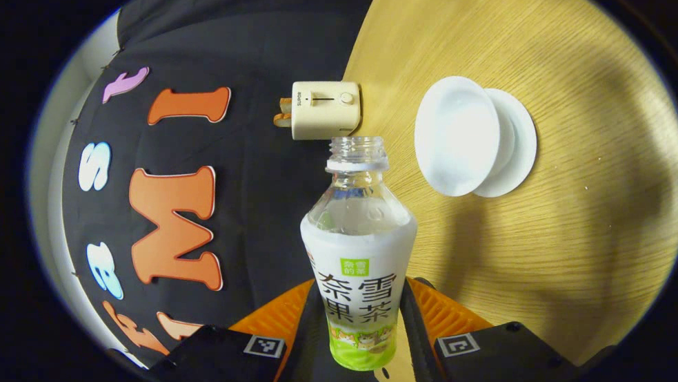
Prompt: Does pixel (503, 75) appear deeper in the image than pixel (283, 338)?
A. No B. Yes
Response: B. Yes

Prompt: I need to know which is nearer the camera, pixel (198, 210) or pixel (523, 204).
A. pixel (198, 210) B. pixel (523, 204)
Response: B. pixel (523, 204)

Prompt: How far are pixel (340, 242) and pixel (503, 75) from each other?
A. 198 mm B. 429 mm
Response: A. 198 mm

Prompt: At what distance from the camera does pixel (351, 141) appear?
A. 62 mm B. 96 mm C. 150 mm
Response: B. 96 mm

